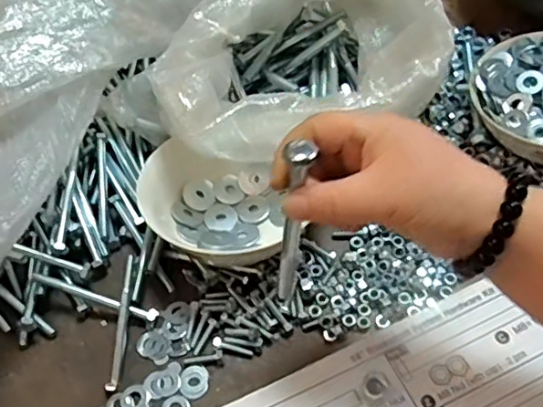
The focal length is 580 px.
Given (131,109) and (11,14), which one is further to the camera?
(131,109)

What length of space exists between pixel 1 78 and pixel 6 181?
0.085m

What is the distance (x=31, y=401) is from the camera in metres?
0.414

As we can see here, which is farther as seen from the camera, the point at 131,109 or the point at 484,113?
the point at 131,109

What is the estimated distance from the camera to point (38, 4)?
1.523ft

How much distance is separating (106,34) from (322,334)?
29.9cm

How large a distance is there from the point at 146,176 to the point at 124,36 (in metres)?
0.132

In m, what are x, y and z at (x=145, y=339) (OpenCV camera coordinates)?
(-0.095, 0.102, 0.434)

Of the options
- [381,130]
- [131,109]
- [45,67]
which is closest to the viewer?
[381,130]

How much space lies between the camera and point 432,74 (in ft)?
1.421

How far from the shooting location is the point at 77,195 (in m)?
0.483

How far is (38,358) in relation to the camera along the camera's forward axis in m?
0.433

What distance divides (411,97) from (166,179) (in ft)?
0.649

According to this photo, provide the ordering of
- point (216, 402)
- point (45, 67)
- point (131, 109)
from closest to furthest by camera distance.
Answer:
point (216, 402)
point (45, 67)
point (131, 109)

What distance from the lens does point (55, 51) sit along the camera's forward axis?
0.456m

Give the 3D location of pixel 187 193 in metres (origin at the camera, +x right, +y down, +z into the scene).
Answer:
(-0.069, -0.009, 0.477)

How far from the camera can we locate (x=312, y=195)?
28.0 centimetres

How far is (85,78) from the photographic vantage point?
0.465 metres

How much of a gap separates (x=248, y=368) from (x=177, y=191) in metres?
0.151

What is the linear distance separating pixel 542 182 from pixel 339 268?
0.580 ft

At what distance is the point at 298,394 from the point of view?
382 millimetres

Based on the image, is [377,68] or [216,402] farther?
[377,68]

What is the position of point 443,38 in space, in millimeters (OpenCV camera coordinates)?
(133, -127, 449)
